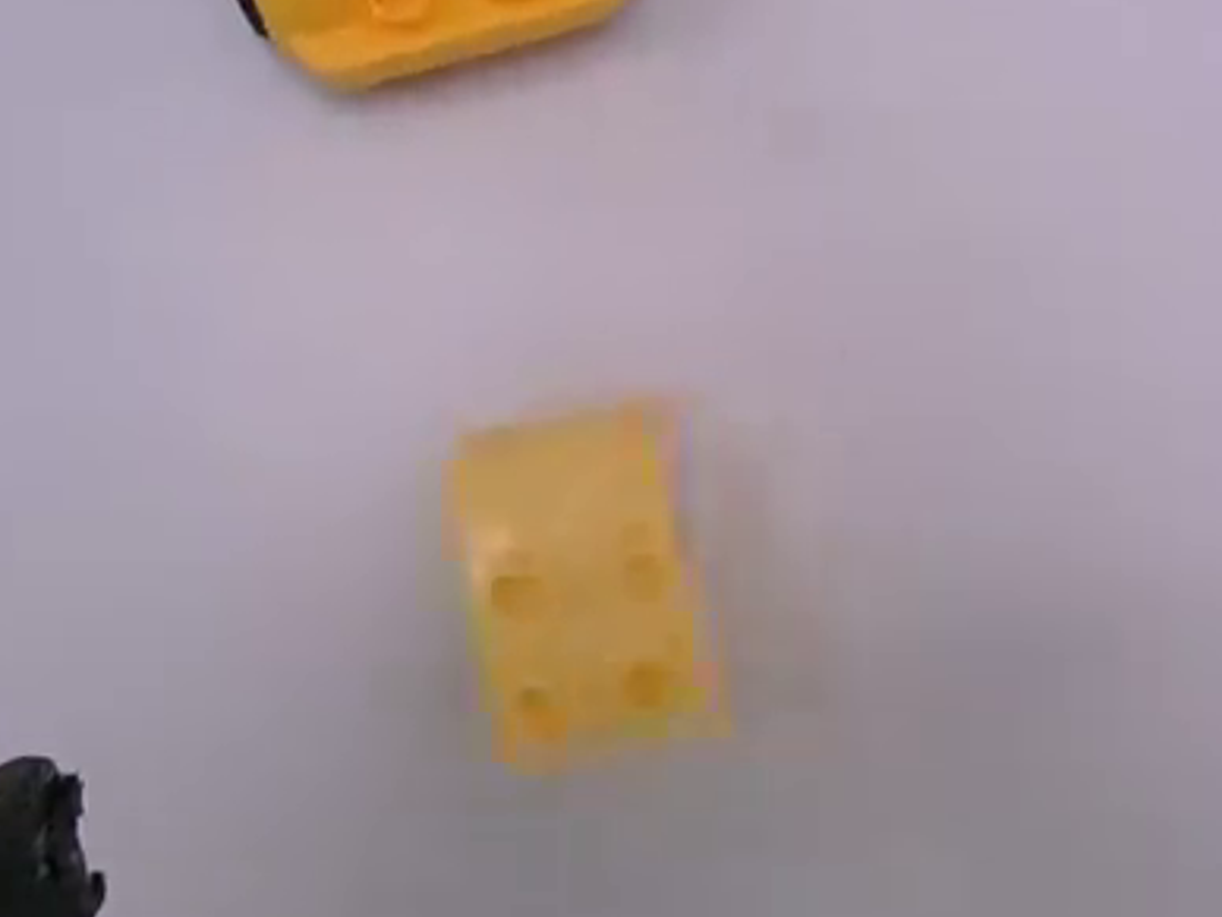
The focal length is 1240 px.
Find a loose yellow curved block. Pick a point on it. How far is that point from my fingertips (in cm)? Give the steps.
Where the fingertips would meet: at (680, 827), depth: about 9.5 cm
Loose yellow curved block: at (581, 584), depth: about 17.0 cm
Forward = object depth - fingertip depth = 17.0 - 9.5 = 7.5 cm
Right of the fingertips: about -1.3 cm
Down from the fingertips: about -0.6 cm
Straight-line distance = sqrt(forward^2 + right^2 + down^2) = sqrt(7.5^2 + (-1.3)^2 + (-0.6)^2) = 7.6 cm
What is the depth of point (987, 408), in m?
0.198
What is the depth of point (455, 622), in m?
0.192
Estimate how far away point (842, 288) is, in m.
0.198
